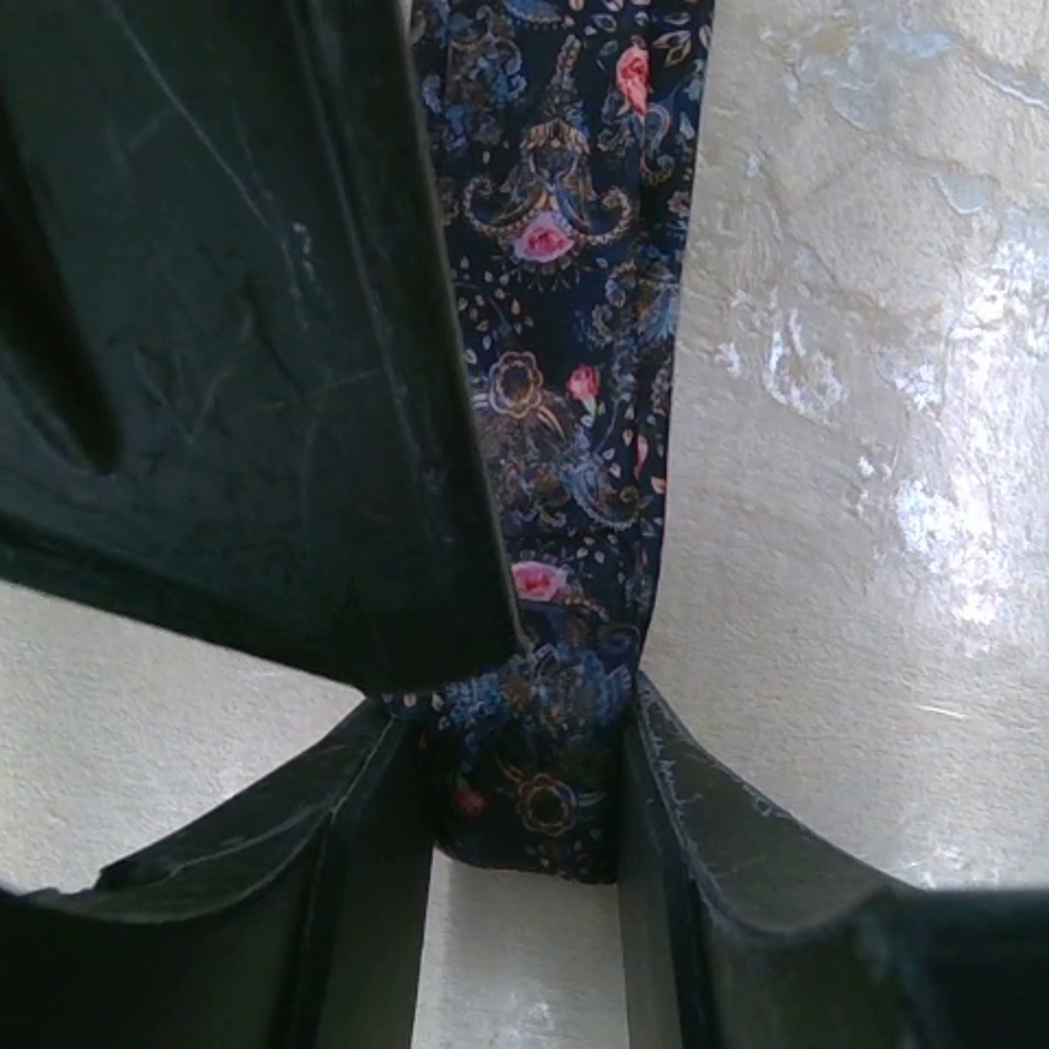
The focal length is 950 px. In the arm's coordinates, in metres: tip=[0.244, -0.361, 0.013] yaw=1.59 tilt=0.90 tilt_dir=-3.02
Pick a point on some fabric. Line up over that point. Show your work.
Fabric: at (558, 77)
Going straight down, the gripper lands at: (526, 683)
Gap right in the image: about 0.004 m
Gap up in the image: about 0.097 m
Image right, in the arm's axes = (cos(yaw), sin(yaw)) = (cos(1.59), sin(1.59)) = (-0.019, 1.000)
Image up, in the arm's axes = (-sin(yaw), cos(yaw)) = (-1.000, -0.019)
Move = gap right * image right + gap up * image up = 0.004 * (-0.019, 1.000) + 0.097 * (-1.000, -0.019) = (-0.097, 0.002) m
Goal = tip + move = (0.244, -0.361) + (-0.097, 0.002) = (0.147, -0.359) m
Distance to move = sqrt((-0.097)^2 + 0.002^2) = 0.097 m
Lined up already (within 0.02 m)? 0.097 >= 0.02, so no
